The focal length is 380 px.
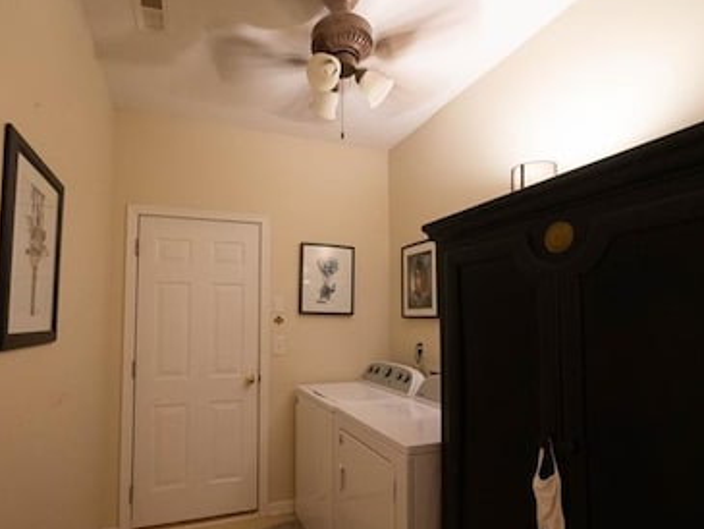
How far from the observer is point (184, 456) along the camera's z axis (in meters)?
2.27

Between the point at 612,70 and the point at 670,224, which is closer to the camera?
the point at 670,224

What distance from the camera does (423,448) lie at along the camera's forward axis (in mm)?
1328

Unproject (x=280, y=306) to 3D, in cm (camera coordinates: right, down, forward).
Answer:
(-53, 32, 264)

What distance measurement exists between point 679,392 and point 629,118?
1.17 metres

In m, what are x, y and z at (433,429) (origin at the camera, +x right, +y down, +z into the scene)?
(0.33, 0.70, 1.54)

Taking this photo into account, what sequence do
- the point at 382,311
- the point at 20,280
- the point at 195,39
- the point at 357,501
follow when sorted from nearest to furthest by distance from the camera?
the point at 20,280, the point at 357,501, the point at 195,39, the point at 382,311

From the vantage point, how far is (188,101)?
7.82 feet

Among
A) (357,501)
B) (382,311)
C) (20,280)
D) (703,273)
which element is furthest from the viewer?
(382,311)

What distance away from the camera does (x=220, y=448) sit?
92.8 inches

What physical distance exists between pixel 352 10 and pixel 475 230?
1.12m

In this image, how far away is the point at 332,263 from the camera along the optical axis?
2.82 meters

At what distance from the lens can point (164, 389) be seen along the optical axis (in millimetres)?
2297

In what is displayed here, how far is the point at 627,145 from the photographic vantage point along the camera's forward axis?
1518mm

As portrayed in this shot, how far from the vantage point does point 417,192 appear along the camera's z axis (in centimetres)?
274

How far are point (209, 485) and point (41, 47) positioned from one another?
2431 millimetres

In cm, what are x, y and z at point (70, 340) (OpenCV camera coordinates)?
(-127, 35, 155)

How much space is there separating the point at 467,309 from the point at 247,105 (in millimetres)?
1954

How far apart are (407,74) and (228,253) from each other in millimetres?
1556

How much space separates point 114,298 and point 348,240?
1655mm

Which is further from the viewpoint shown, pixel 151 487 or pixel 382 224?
pixel 382 224

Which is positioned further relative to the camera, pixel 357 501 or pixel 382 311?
pixel 382 311

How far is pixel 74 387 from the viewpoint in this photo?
158cm
